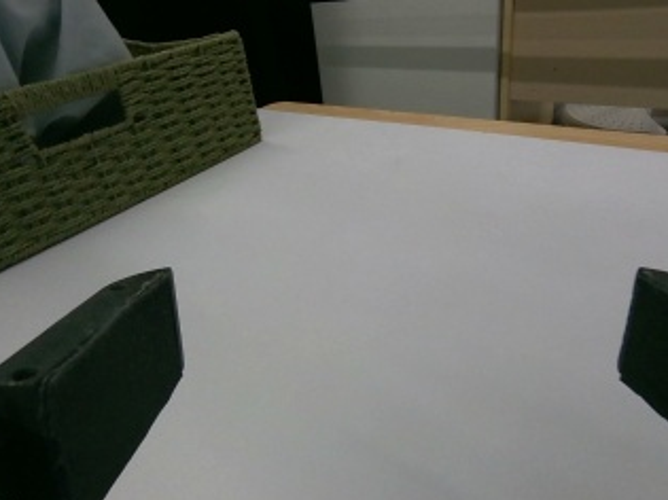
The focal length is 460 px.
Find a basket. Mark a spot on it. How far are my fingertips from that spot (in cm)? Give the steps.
Where the fingertips would meet: pixel (394, 280), depth ≈ 11.2 cm
Basket: pixel (7, 193), depth ≈ 34.5 cm
Forward = object depth - fingertip depth = 34.5 - 11.2 = 23.3 cm
Right of the fingertips ≈ -27.3 cm
Down from the fingertips ≈ -5.2 cm
Distance = √(forward² + right² + down²) = √(23.3² + (-27.3)² + (-5.2)²) = 36.3 cm
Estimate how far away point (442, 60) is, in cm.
150.7
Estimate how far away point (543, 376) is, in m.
0.210
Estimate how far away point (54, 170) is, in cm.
36.7
